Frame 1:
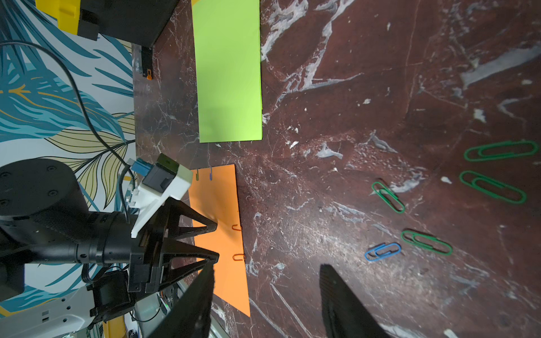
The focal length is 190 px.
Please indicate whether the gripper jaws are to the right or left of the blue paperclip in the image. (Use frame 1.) Left.
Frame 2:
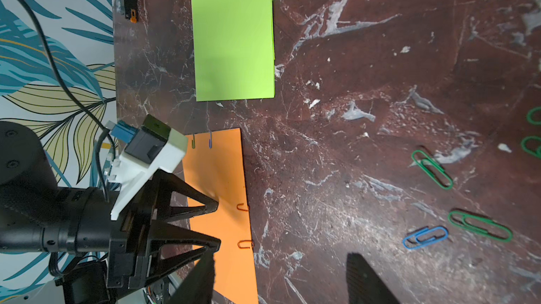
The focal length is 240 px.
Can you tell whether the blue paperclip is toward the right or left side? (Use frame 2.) Right.
